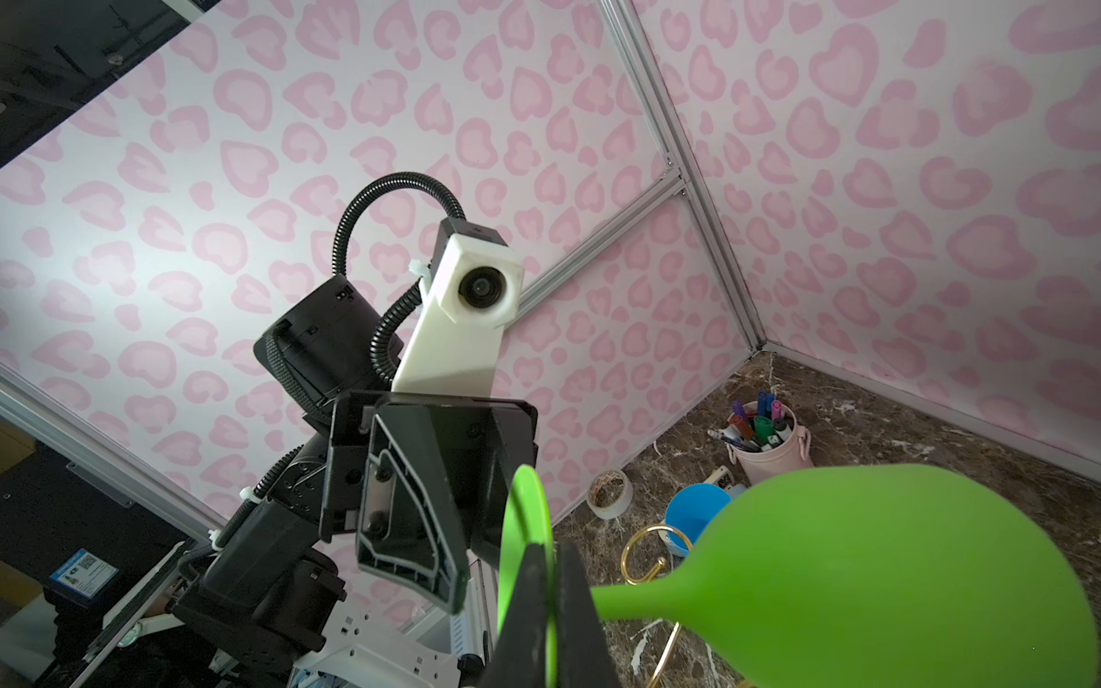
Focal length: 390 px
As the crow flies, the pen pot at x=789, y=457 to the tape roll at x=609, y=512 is 0.33 m.
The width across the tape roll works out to 0.09 m.
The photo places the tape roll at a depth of 0.72 m.
